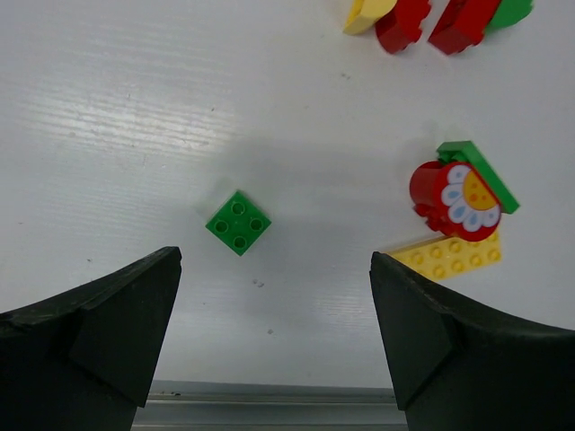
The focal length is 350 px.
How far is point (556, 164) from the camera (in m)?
0.283
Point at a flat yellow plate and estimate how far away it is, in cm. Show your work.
Position in the image: (449, 258)
Edges: (441, 238), (449, 277)
Span in pixels = √((449 − 441)² + (277 − 238)²) = 40 px
Real span ≈ 3.2 cm
Depth = focal length × real span ÷ span in pixels = 350 × 3.2 ÷ 40 = 28.0 cm
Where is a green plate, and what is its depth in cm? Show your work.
Position in the image: (481, 171)
Edges: (443, 142), (516, 199)
Span in pixels = √((516 − 443)² + (199 − 142)²) = 93 px
Real span ≈ 6.5 cm
Depth = focal length × real span ÷ span in pixels = 350 × 6.5 ÷ 93 = 24.5 cm
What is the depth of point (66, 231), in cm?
23.5
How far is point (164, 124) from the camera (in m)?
0.233
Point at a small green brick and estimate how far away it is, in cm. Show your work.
Position in the image: (238, 222)
Edges: (221, 207), (256, 239)
Span in pixels = √((256 − 221)² + (239 − 207)²) = 47 px
Real span ≈ 3.1 cm
Depth = focal length × real span ÷ span in pixels = 350 × 3.1 ÷ 47 = 23.1 cm
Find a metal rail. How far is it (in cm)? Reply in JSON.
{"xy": [269, 409], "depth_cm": 28.6}
